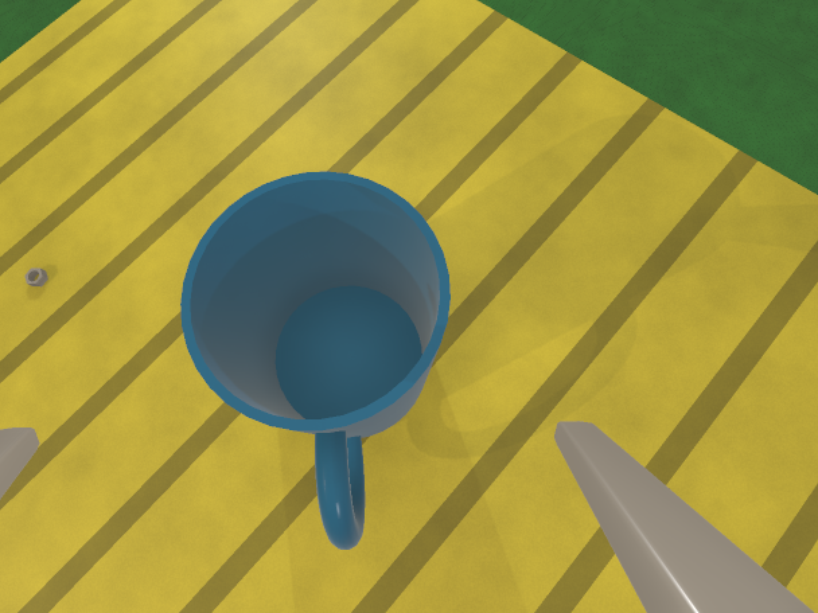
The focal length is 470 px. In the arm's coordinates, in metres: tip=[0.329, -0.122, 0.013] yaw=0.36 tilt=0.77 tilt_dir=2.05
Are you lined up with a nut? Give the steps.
Nut: at (34, 274)
Spot straight below the gripper: (326, 437)
Error right in the picture ≈ -0.185 m
Error up in the picture ≈ 0.094 m
Picture right, in the arm's axes = (cos(yaw), sin(yaw)) = (cos(0.36), sin(0.36)) = (0.936, 0.352)
Picture up, in the arm's axes = (-sin(yaw), cos(yaw)) = (-0.352, 0.936)
Move = error right * picture right + error up * picture up = -0.185 * (0.936, 0.352) + 0.094 * (-0.352, 0.936) = (-0.206, 0.023) m
New position = tip + move = (0.329, -0.122) + (-0.206, 0.023) = (0.123, -0.099) m
Distance to move = sqrt((-0.206)^2 + 0.023^2) = 0.207 m
Lined up (within 0.02 m)? 0.207 >= 0.02, so no
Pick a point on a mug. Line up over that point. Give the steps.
Mug: at (319, 319)
Spot straight below the gripper: (326, 437)
Error right in the picture ≈ -0.018 m
Error up in the picture ≈ 0.061 m
Picture right, in the arm's axes = (cos(yaw), sin(yaw)) = (cos(0.36), sin(0.36)) = (0.936, 0.352)
Picture up, in the arm's axes = (-sin(yaw), cos(yaw)) = (-0.352, 0.936)
Move = error right * picture right + error up * picture up = -0.018 * (0.936, 0.352) + 0.061 * (-0.352, 0.936) = (-0.038, 0.051) m
New position = tip + move = (0.329, -0.122) + (-0.038, 0.051) = (0.291, -0.071) m
Distance to move = sqrt((-0.038)^2 + 0.051^2) = 0.064 m
Lined up before moving (within 0.02 m)? 0.064 >= 0.02, so no
